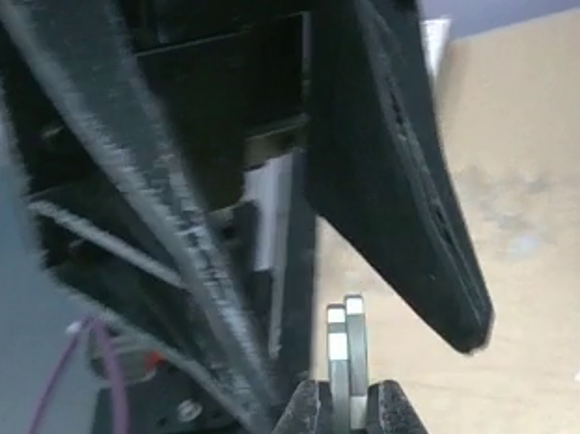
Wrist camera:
> Estimate how far from the lens the point at (420, 373) is.
Options: 25.5 centimeters | 99.5 centimeters | 196.3 centimeters | 50.4 centimeters
50.4 centimeters
> How far away does the point at (34, 79) sit from the point where this was shot?
Options: 34.3 centimeters | 17.4 centimeters | 67.5 centimeters | 8.8 centimeters
17.4 centimeters
> the depth at the point at (291, 181)?
Options: 16.1 centimeters | 64.5 centimeters | 129.2 centimeters | 32.2 centimeters
64.5 centimeters
> What's the z-distance of the point at (362, 332) from the camera?
Options: 14.2 centimeters | 28.4 centimeters
14.2 centimeters
> Find the depth of the point at (280, 129).
Options: 22.8 centimeters | 14.5 centimeters
22.8 centimeters
> What distance is the point at (118, 278) from the camera at?
Options: 9.1 centimeters | 84.1 centimeters | 40.1 centimeters | 19.1 centimeters
19.1 centimeters
> how far away is the point at (165, 343) from the camera in this shot
Options: 35.1 centimeters | 18.0 centimeters
18.0 centimeters
